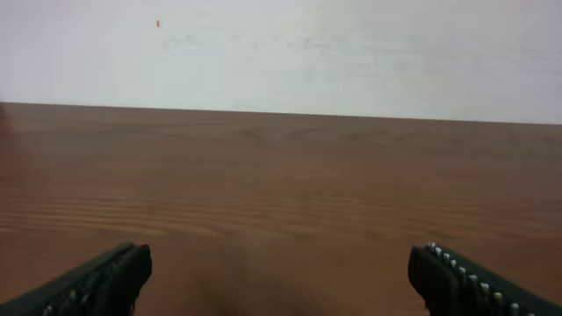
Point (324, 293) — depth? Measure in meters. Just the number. 0.264
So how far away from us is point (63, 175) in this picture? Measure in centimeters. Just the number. 39.6
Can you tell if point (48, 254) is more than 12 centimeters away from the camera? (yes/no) yes
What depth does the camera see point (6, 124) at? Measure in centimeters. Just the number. 51.2
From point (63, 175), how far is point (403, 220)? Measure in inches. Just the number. 18.2
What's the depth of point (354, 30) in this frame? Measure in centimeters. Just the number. 53.6
